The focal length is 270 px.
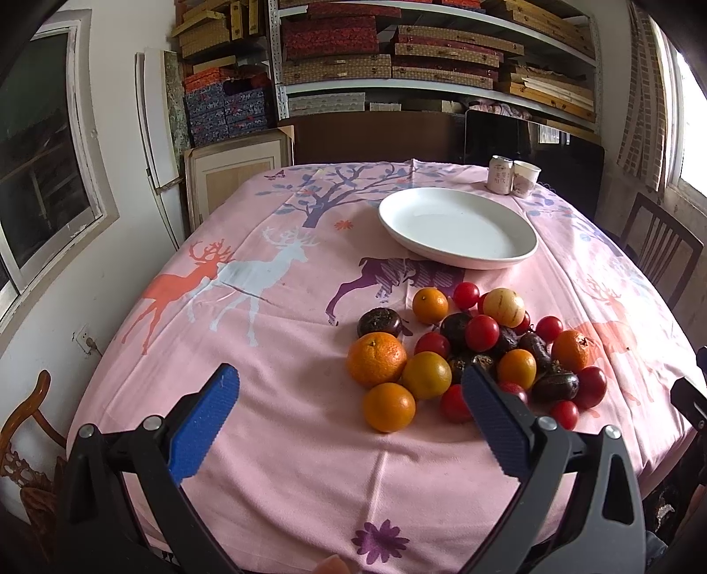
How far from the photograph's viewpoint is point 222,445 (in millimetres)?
168

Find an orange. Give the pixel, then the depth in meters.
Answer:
(389,407), 0.172 meters

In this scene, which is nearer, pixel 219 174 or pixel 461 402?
pixel 461 402

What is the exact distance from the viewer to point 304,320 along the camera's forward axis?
0.283 meters

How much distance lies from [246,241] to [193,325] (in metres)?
0.186

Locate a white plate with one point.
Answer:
(459, 258)

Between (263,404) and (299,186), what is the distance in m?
0.551

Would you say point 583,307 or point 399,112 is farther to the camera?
point 399,112

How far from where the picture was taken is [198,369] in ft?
0.731

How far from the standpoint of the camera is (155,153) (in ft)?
3.397

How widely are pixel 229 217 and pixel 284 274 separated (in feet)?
0.825

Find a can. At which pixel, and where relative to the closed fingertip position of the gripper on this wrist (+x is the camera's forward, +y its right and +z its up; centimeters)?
(500, 175), offset (41.0, 36.4, 31.3)

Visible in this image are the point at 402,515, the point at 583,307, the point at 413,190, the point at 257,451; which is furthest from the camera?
the point at 413,190

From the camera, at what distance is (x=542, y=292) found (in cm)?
29.3

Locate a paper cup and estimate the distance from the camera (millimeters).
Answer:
(525, 177), 517 millimeters

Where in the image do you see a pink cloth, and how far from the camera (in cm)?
[283, 389], 21.5 cm

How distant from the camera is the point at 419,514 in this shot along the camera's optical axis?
123mm

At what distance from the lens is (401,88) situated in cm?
116.4

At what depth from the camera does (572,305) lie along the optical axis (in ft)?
0.871

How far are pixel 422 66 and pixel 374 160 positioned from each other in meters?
0.596

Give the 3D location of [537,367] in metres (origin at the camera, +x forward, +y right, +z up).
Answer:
(0.190, 0.164, -0.068)

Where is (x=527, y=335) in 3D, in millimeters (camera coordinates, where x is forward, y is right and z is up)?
(212, 166, -42)
